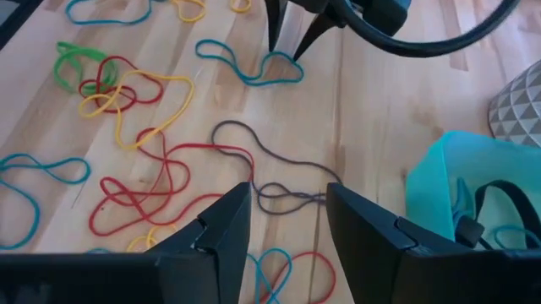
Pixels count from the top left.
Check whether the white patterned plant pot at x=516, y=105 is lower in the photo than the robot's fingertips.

No.

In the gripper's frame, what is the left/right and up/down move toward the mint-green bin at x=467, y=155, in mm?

It's 164 mm right and 33 mm down in the gripper's frame.

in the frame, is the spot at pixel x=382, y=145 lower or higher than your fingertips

The spot at pixel x=382, y=145 is higher in the frame.

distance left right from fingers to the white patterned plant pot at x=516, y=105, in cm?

Around 23.9 cm right.

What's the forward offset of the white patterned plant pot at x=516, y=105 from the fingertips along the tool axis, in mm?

179 mm along the approach axis.

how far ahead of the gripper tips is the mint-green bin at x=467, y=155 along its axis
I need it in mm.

Roughly 128 mm.

